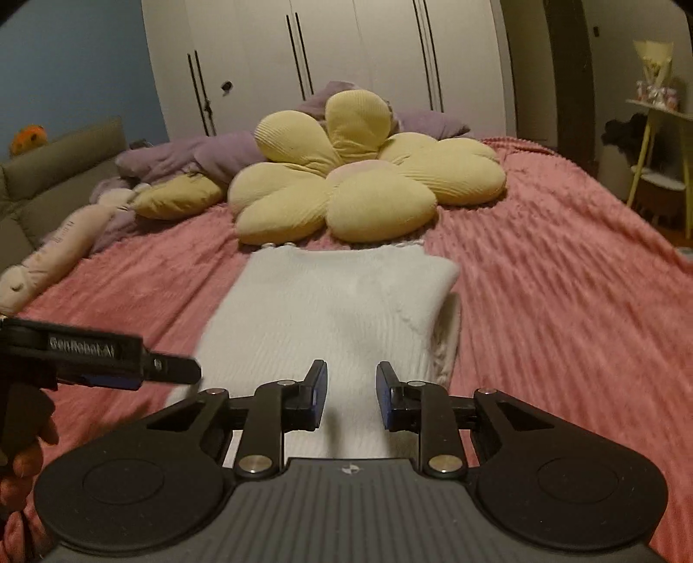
The flower pillow seen at column 363, row 182 is how far from the camera, in centimeters? Answer in JSON.
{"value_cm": 43.9}
As seen in the photo, which lies farther from the camera: the bedspread seen at column 564, row 282 or point column 257, row 499? Answer in JSON.
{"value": "bedspread seen at column 564, row 282"}
How far is point column 388, row 169 from me, looking through this camera, in centimeters? Answer in JSON.
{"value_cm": 46.9}
What distance is there between the bedspread seen at column 564, row 282 and the flower pillow seen at column 363, row 182, in centimeters? Answer in JSON.
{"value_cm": 29.7}
So which is further, point column 223, row 405 or point column 287, row 221? Answer in JSON.
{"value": "point column 287, row 221"}
